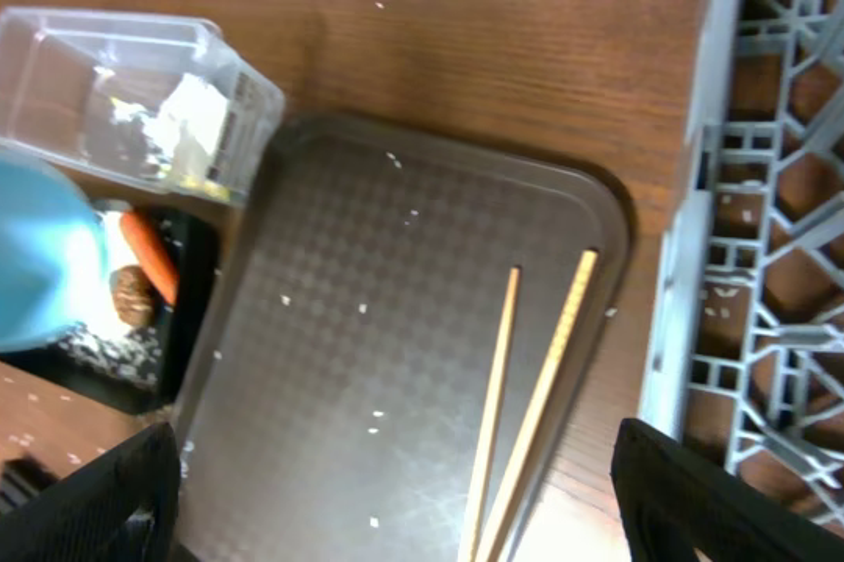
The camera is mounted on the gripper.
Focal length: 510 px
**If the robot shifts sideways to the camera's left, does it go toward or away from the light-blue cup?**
Toward

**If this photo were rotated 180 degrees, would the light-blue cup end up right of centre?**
Yes

